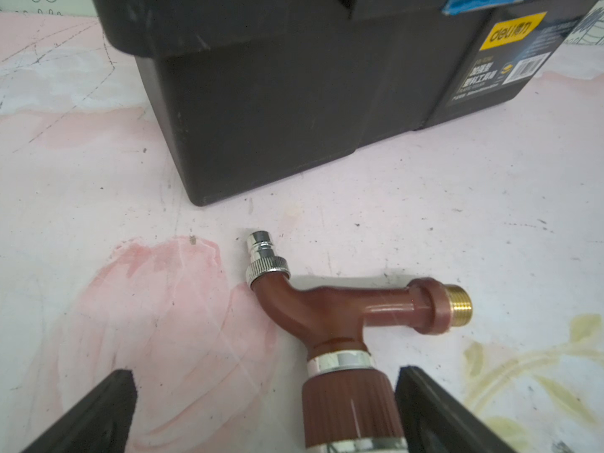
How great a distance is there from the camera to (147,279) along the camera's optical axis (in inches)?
5.94

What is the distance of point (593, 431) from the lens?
15.5 centimetres

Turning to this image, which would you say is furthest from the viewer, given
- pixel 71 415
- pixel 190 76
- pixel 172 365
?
pixel 172 365

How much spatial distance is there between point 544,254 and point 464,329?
8.8 cm

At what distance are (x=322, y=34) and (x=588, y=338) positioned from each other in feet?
0.70

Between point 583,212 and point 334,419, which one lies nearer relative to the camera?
point 334,419

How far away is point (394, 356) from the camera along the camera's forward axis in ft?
0.51

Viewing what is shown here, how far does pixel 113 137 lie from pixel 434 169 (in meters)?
0.26

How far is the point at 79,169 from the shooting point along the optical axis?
0.599 ft

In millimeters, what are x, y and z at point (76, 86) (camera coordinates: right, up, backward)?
(-204, 119, -229)

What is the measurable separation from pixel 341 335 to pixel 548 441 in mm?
108

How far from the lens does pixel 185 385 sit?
128 mm

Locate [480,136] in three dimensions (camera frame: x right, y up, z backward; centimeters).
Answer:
(15.7, 7.5, -27.6)

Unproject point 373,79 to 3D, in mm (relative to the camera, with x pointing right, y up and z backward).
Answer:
(39, 78, -167)

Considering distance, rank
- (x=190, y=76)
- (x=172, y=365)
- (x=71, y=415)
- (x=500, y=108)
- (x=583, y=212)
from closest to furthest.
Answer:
(x=71, y=415)
(x=190, y=76)
(x=172, y=365)
(x=583, y=212)
(x=500, y=108)

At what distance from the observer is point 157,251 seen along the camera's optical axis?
16.1 cm

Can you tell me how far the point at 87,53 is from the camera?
257mm

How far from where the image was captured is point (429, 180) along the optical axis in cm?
23.4

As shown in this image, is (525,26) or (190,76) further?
(525,26)

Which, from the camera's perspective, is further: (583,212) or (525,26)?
(583,212)

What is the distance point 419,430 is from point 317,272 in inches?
3.61

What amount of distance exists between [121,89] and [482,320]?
0.32 metres

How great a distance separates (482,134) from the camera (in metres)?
0.28
